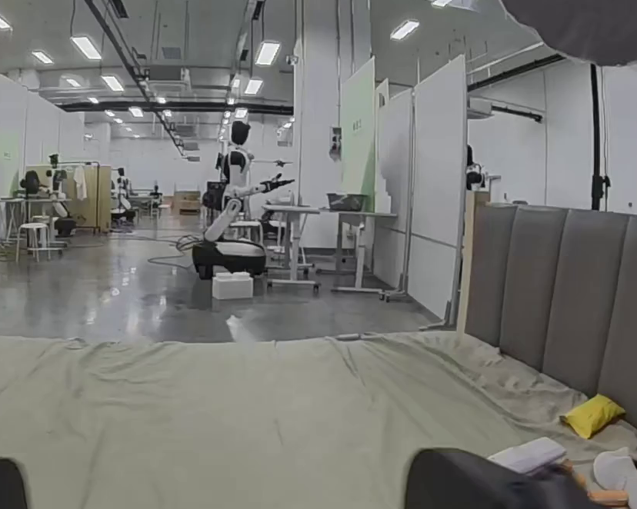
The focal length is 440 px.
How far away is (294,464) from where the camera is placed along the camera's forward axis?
54.7cm

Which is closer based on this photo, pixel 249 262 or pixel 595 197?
pixel 595 197

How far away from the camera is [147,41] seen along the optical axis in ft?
22.203

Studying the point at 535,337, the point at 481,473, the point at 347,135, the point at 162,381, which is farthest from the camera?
the point at 347,135

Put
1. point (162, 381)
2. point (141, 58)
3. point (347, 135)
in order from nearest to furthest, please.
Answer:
point (162, 381) < point (347, 135) < point (141, 58)

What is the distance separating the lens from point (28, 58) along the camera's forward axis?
19.134 feet

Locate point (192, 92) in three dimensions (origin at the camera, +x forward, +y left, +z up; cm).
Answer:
(687.0, 204.7, 276.9)

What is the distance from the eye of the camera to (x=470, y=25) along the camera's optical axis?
7.148 metres

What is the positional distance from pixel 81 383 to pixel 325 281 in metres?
3.634

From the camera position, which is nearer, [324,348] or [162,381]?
[162,381]

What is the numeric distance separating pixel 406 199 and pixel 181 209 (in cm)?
407.3

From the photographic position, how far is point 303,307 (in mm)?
3361

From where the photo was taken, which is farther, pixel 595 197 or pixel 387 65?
pixel 387 65

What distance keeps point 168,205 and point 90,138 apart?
5.821 ft

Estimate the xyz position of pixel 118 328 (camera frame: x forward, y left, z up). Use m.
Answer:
(2.587, 1.280, -0.488)

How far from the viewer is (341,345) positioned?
1.038 meters

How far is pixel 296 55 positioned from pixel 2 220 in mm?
5123

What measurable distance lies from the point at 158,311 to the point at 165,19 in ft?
19.423

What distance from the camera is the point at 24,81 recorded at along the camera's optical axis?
19.620ft

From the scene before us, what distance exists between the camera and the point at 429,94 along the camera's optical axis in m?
3.121

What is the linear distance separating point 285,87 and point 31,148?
4.393 meters

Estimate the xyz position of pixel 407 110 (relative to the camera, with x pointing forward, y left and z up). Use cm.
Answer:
(360.5, -79.0, 121.4)

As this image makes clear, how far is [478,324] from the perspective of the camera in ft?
3.618
